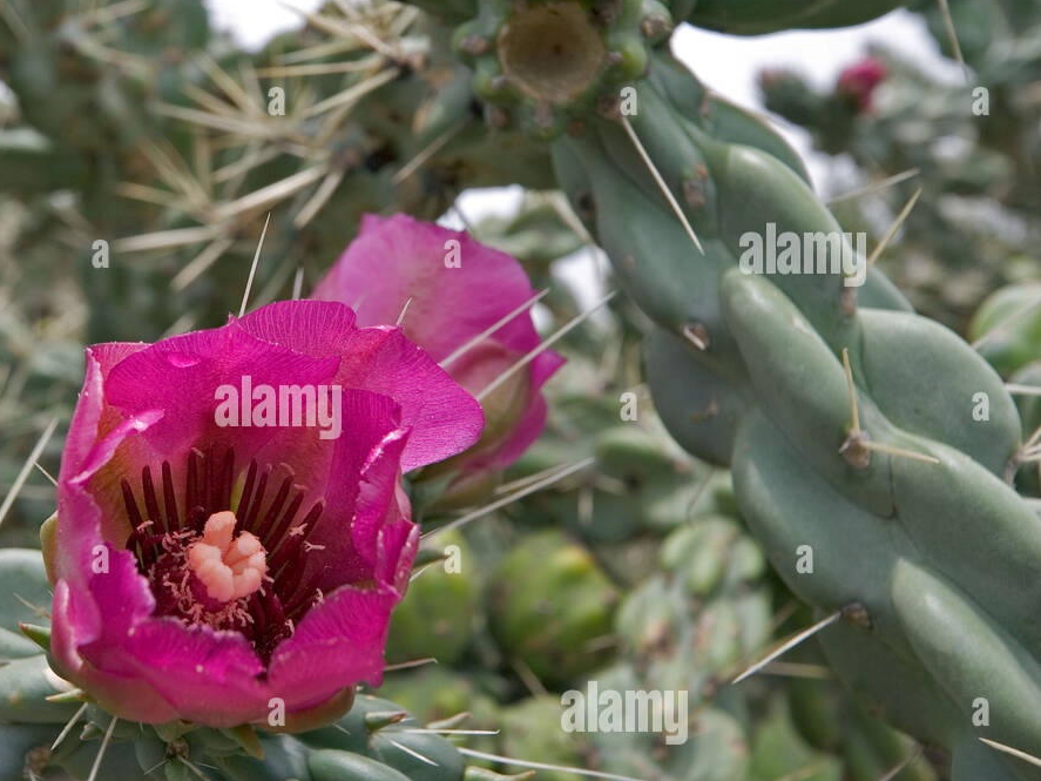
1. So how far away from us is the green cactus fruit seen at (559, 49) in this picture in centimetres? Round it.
28
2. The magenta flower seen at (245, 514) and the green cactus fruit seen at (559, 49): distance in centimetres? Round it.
10
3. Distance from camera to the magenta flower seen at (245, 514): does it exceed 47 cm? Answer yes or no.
no
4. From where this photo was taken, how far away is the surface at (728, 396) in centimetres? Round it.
28
